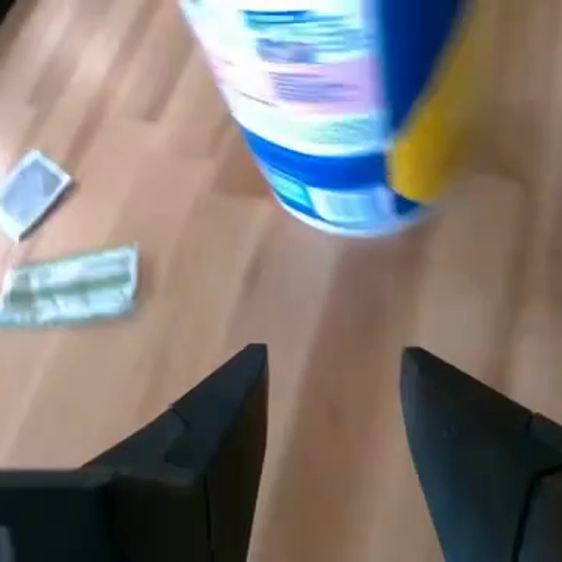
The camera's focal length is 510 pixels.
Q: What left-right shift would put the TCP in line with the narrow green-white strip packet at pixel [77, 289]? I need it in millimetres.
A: left: 143 millimetres
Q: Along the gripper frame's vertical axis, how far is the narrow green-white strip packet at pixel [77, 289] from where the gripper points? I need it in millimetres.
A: down: 50 millimetres
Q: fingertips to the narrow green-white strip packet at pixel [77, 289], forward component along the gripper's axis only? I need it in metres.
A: ~0.187 metres
